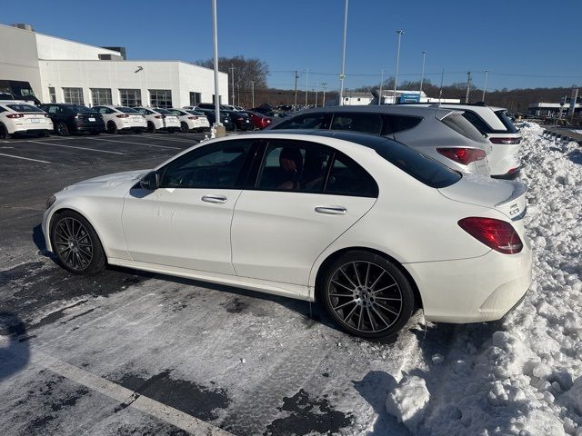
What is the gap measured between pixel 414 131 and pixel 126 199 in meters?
4.22

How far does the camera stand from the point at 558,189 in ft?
26.7

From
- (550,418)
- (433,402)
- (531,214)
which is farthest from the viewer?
(531,214)

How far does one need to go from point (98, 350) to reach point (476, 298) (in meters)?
2.81

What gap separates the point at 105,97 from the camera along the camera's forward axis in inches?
2055

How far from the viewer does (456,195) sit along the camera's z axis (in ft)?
10.8

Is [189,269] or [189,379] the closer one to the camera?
[189,379]

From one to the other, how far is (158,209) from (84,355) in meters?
1.44

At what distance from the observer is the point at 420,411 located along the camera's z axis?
260 centimetres

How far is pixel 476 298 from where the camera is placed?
3.12 meters

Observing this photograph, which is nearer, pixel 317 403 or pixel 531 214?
pixel 317 403

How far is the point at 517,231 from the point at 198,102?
5628 cm

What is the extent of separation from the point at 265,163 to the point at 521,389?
8.20ft

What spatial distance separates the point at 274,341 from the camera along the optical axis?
3498mm

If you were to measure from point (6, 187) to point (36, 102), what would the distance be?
84.6ft

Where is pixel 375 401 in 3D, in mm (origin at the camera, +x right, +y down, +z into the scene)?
(537, 1176, 2805)

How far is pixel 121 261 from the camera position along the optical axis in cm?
446

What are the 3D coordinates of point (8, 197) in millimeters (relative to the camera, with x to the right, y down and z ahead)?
(-5366, -389, 8344)

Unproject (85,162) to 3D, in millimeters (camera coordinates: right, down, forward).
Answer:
(-6187, -1680, 13188)

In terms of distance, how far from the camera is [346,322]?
3.57 meters

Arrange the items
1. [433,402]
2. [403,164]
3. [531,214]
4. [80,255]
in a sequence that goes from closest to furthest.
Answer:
[433,402] < [403,164] < [80,255] < [531,214]

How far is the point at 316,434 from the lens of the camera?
2.54m

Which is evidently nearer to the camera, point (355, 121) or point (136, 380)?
point (136, 380)
